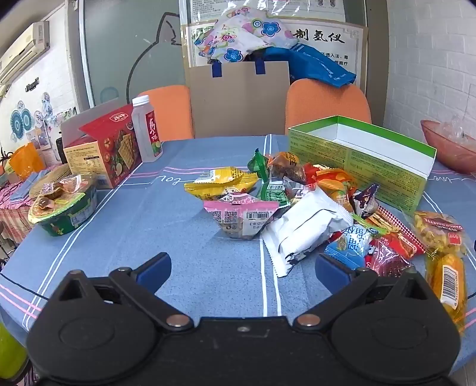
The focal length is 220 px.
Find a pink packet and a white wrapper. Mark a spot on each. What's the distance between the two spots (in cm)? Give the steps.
Pink packet: pixel (238, 210), depth ≈ 22.8 cm
White wrapper: pixel (309, 228), depth ≈ 20.9 cm
Gap across the image ≈ 7.2 cm
Depth gap = 22.8 − 20.9 = 1.9 cm
Total distance = √(gap across the image² + depth gap²) = √(7.2² + 1.9²) = 7.4 cm
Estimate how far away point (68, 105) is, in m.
1.009
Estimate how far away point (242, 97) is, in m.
0.807
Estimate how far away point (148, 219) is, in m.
0.297
